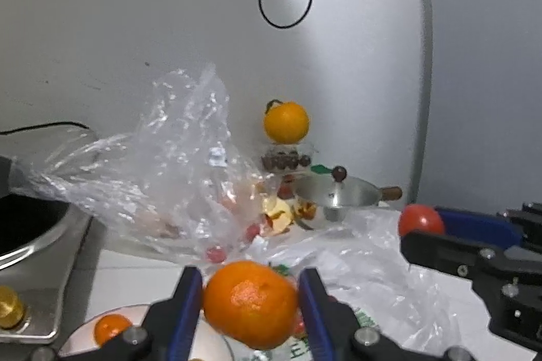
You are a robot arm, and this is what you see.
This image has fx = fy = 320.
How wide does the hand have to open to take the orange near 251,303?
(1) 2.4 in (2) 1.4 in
2
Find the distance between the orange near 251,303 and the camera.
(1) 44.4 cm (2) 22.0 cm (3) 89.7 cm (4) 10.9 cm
4
